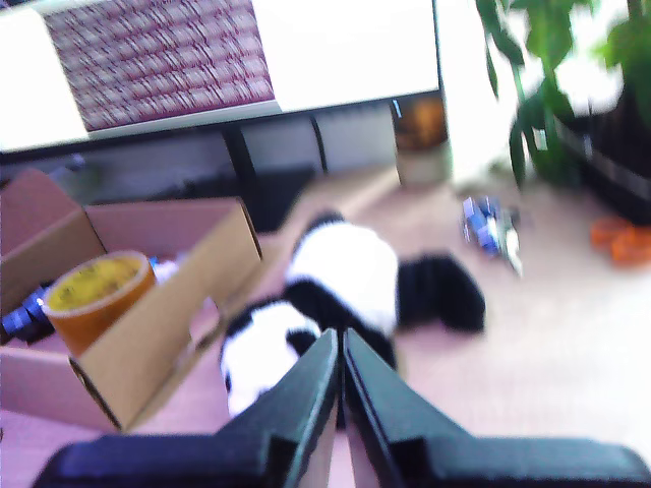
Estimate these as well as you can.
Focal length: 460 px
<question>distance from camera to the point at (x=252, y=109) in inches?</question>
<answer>approximately 19.0 in</answer>
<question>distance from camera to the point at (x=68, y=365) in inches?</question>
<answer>approximately 10.4 in</answer>
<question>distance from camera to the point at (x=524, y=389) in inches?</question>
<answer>approximately 10.4 in</answer>
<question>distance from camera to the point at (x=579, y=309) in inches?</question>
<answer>approximately 12.2 in</answer>
